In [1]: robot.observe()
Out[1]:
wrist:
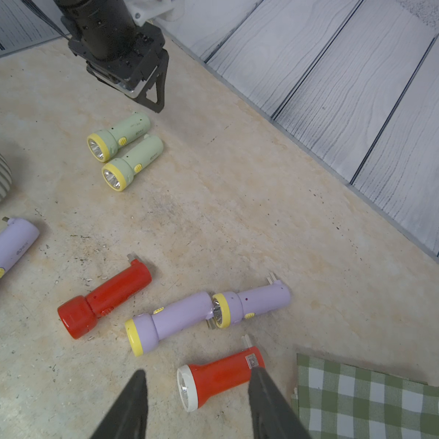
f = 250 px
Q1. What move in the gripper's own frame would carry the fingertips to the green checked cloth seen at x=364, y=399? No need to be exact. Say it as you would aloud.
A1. twenty-three centimetres right; twenty-six centimetres down; fifteen centimetres forward

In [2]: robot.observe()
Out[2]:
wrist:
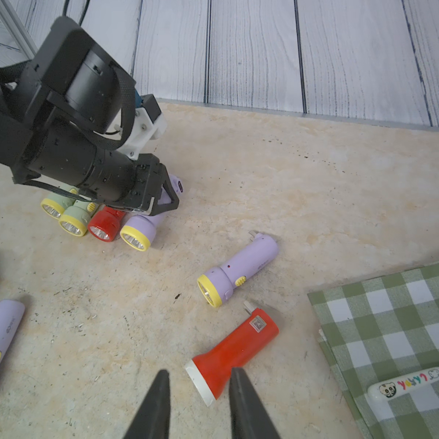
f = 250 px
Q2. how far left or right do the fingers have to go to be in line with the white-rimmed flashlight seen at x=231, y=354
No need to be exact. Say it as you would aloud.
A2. three centimetres right

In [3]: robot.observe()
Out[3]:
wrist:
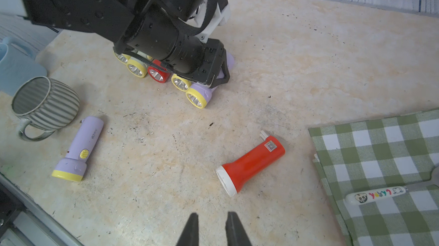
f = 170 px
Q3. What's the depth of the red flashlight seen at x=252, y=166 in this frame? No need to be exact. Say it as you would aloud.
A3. twenty-six centimetres

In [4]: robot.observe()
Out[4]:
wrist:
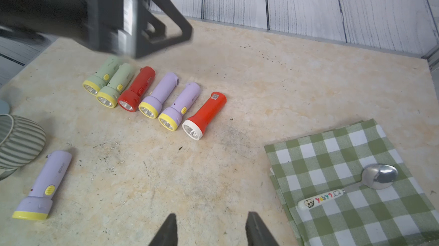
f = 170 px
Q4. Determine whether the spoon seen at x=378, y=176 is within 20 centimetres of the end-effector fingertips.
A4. no

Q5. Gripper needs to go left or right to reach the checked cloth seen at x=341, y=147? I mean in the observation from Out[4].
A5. right

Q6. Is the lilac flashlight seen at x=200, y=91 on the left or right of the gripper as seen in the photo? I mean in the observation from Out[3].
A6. left

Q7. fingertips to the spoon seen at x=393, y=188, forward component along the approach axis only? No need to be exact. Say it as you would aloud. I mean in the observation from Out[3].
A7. eleven centimetres

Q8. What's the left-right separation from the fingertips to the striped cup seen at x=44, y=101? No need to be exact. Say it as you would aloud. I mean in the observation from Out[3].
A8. thirty-three centimetres left

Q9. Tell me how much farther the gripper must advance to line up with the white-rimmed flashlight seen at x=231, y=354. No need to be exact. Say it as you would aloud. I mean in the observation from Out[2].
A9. thirteen centimetres

